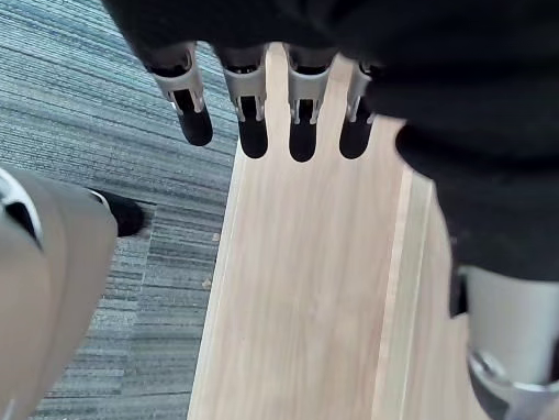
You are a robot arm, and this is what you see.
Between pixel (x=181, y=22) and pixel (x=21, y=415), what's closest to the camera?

pixel (x=181, y=22)

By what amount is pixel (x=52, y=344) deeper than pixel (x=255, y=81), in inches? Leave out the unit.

1.4

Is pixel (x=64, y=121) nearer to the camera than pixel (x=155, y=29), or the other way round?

pixel (x=155, y=29)

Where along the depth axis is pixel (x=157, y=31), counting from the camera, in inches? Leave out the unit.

3.0

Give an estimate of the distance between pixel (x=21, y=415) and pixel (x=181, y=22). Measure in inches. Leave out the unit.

7.4

